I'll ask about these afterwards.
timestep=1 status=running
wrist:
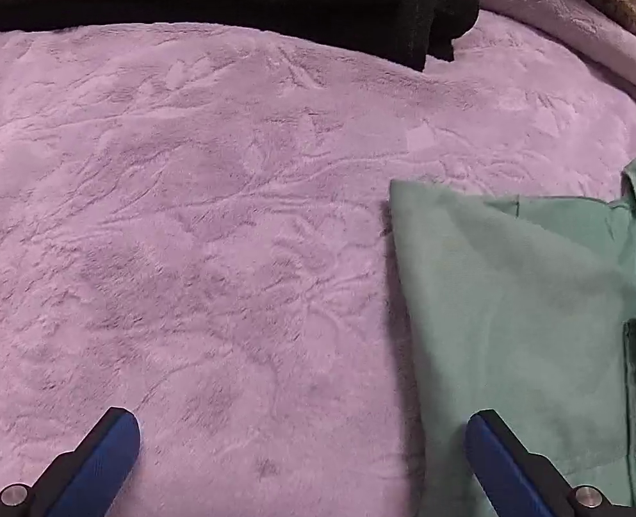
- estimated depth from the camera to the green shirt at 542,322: 0.152 meters
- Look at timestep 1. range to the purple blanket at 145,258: 0.140 meters
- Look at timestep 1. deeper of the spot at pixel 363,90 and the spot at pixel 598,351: The spot at pixel 363,90
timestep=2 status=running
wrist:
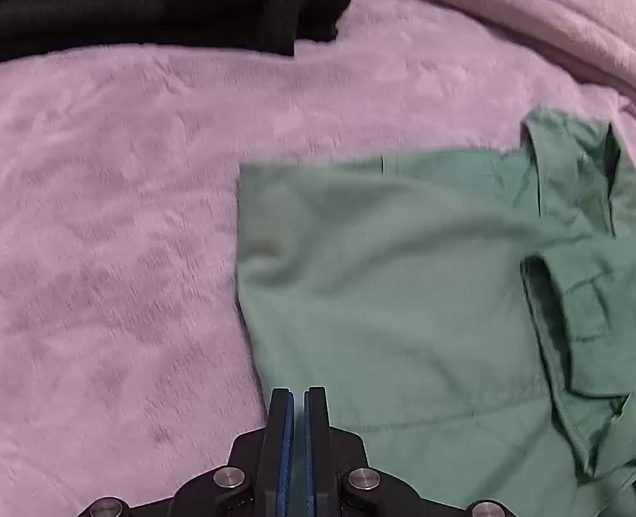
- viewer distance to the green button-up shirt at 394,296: 0.158 meters
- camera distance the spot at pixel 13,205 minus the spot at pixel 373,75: -0.097 meters
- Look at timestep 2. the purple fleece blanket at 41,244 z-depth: 0.143 meters
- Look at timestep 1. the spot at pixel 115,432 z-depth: 0.094 meters
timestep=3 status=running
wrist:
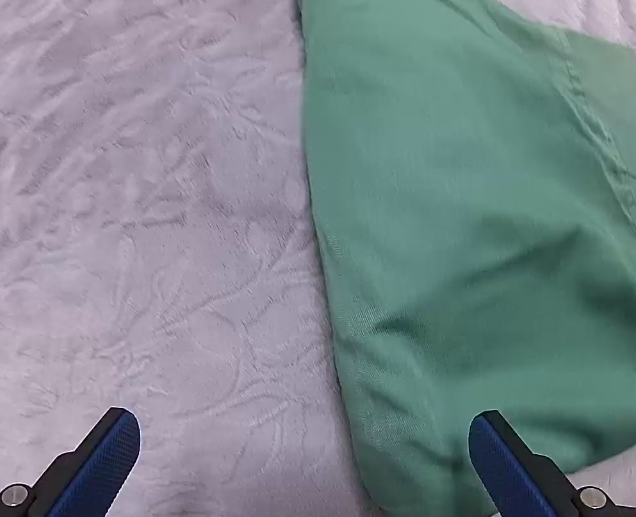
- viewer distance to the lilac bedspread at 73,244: 0.178 meters
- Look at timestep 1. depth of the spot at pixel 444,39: 0.236 meters
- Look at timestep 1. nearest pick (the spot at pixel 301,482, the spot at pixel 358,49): The spot at pixel 301,482
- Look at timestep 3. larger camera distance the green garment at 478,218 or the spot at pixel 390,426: The green garment at 478,218
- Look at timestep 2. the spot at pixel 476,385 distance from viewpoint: 0.150 meters
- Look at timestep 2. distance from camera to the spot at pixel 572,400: 0.154 meters
